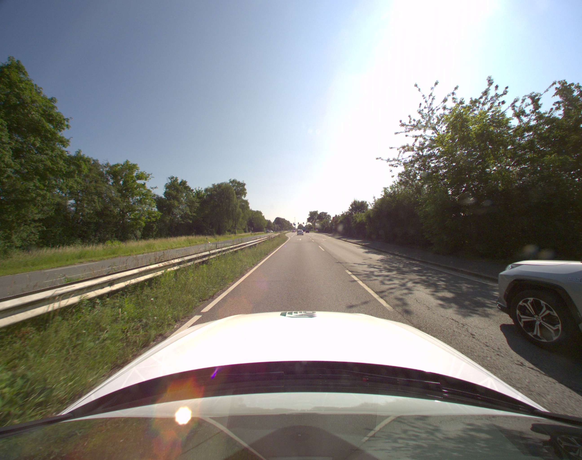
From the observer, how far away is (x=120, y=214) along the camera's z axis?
3207 centimetres

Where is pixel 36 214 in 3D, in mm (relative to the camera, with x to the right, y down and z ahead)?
(-16416, -909, 13837)

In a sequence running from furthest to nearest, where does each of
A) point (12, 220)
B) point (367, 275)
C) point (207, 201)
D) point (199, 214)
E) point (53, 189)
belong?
point (207, 201) → point (199, 214) → point (53, 189) → point (12, 220) → point (367, 275)

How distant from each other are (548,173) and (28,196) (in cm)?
2728

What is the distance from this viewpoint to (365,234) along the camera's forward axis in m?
30.5

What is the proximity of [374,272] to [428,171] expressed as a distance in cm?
1009

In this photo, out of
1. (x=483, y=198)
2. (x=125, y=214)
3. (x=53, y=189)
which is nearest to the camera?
(x=483, y=198)

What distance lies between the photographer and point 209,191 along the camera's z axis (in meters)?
53.7

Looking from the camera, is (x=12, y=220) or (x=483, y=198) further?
(x=12, y=220)

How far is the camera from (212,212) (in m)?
54.4

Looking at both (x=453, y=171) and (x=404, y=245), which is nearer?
(x=453, y=171)

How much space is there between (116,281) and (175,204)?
43.3 meters

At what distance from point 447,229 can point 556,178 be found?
429 centimetres

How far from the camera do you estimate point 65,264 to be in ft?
44.5

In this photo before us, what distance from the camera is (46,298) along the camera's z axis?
114 inches

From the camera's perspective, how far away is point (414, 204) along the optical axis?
1575 centimetres

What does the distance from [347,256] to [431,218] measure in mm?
5373

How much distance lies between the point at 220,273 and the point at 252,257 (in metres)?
3.65

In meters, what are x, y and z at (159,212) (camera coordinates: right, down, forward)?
(-25.61, -3.06, 41.21)

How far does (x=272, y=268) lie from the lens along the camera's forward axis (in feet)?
29.1

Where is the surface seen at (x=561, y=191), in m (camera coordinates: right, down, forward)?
(8.80, -1.21, 7.20)

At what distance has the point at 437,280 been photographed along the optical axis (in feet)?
21.7
